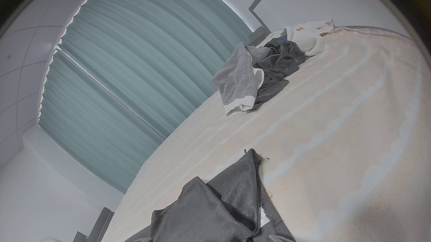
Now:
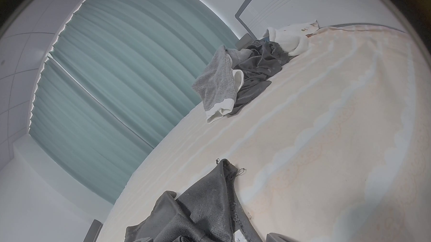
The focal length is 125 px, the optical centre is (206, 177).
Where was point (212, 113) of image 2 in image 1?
[231, 107]
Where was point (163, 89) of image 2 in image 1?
[175, 80]
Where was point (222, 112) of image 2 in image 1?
[242, 108]
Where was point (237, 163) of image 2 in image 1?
[261, 153]
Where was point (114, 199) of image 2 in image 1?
[124, 188]
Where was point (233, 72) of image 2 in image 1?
[254, 70]
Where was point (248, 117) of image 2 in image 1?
[268, 114]
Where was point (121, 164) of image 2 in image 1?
[132, 153]
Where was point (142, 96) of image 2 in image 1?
[154, 87]
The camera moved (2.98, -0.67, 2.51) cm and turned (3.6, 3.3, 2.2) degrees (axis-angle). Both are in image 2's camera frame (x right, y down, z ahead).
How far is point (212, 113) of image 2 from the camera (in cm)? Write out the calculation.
In image 1: (231, 107)
Lens distortion: too large to triangulate
Depth by eye ≈ 31.5 cm
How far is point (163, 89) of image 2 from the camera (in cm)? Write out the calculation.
In image 1: (175, 80)
Lens distortion: too large to triangulate
Depth by eye ≈ 123.1 cm
